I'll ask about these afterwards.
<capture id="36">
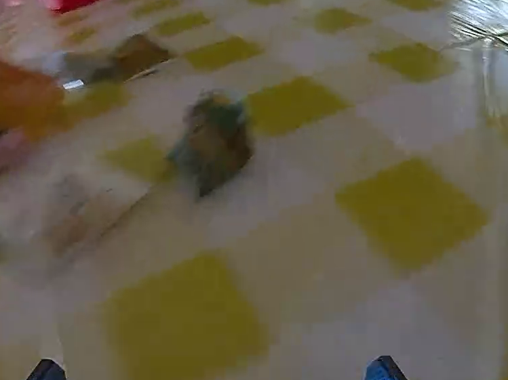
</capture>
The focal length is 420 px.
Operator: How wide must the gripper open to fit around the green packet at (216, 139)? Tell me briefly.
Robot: About 4.2 centimeters.
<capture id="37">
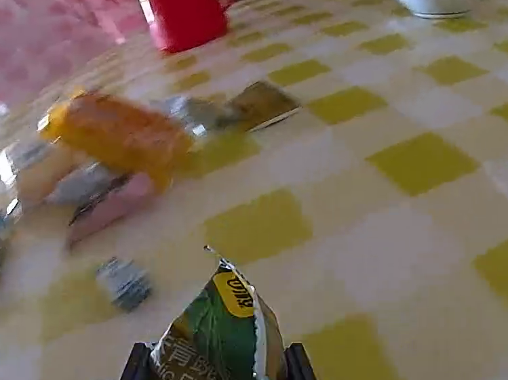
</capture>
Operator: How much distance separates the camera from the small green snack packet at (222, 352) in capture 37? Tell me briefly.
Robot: Around 10.0 centimeters.
